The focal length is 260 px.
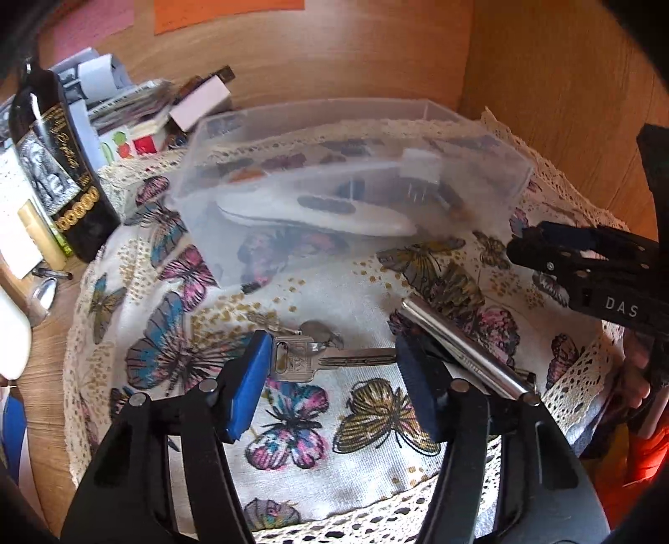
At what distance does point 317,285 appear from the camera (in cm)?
15.8

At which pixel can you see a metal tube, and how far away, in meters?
[464,347], 0.119 meters

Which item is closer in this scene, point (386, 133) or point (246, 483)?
point (246, 483)

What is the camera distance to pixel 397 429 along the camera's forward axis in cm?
10.5

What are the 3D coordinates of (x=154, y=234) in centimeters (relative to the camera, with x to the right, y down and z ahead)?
(-15.8, -3.2, 18.4)

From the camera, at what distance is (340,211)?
0.139 m

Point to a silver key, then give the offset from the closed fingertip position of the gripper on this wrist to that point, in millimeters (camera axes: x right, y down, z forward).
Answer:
(326,360), offset (-4, 10, -8)

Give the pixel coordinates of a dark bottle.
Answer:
(63,167)

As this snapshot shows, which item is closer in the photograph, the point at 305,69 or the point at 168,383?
the point at 168,383

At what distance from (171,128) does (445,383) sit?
1.140 feet

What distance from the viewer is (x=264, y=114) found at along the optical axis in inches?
8.59

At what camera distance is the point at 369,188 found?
0.131 metres

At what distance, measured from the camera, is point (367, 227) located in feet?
0.513

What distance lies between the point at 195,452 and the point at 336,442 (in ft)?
0.253

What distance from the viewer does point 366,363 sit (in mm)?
122

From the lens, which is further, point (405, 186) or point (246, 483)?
point (405, 186)

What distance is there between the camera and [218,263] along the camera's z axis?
14.0cm

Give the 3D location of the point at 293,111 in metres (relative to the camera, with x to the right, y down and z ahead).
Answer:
(-0.043, -0.163, 0.225)

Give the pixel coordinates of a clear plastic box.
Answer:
[351,167]

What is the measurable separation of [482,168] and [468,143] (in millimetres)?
103

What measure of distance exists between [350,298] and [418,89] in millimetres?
425
